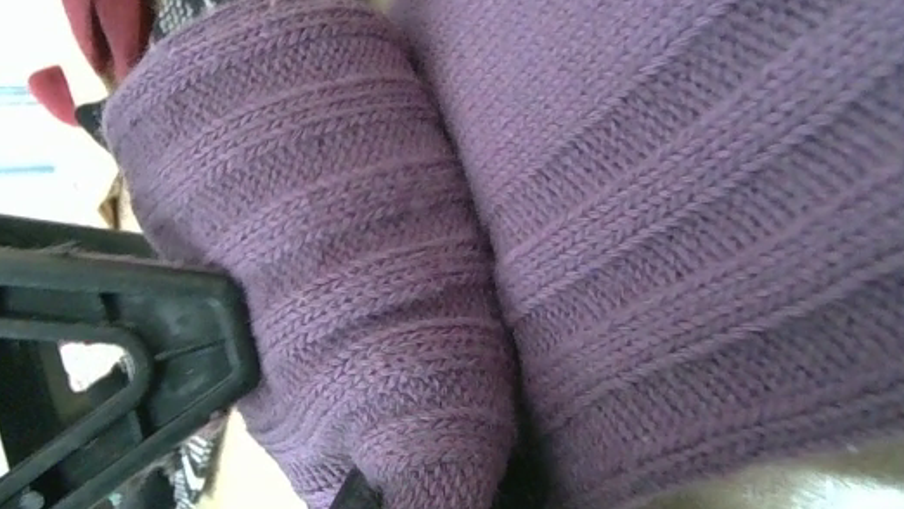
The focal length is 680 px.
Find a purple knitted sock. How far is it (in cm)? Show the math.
Pixel: (276, 135)
Endpoints: (265, 376), (491, 266)
Size in pixels = sqrt((491 - 265)**2 + (376 - 266)**2) = 251 px
Physical size ~ 3.1 cm
Depth = focal length * physical size / size in pixels = 680 * 3.1 / 251 = 8.4 cm
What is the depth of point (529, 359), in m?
0.084
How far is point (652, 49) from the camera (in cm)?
6.7
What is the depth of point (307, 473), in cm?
8.4
